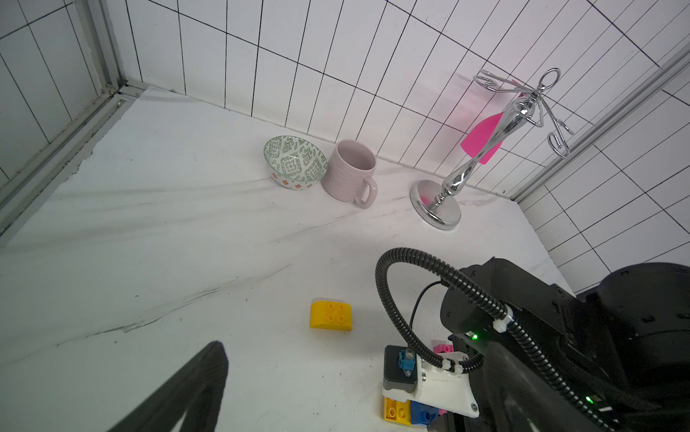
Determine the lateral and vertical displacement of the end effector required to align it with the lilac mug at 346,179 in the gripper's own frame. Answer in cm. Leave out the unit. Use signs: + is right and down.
[-2.0, 6.2]
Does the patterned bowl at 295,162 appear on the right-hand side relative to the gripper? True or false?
false
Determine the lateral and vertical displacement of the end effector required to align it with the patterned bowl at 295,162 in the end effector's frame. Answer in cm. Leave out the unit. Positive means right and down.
[-12.0, 3.9]
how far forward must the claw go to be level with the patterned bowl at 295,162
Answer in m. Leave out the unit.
0.411
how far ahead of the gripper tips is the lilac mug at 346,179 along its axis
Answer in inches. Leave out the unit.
15.2
